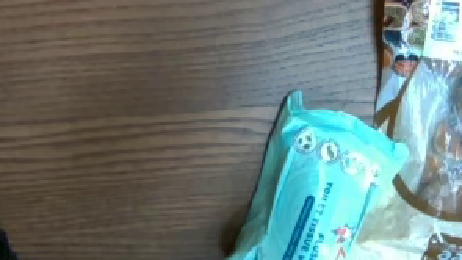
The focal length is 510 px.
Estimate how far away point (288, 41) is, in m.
0.321
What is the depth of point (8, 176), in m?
0.311
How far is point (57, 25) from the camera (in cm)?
31.7
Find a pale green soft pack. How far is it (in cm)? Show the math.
Position in the image: (334, 162)
Edges: (256, 192), (355, 233)
Apparent span = √((355 - 256)² + (233 - 192)²) = 107 px
Actual span ≈ 6.3 cm
Depth = focal length · actual span / apparent span = 510 · 6.3 / 107 = 30.0 cm
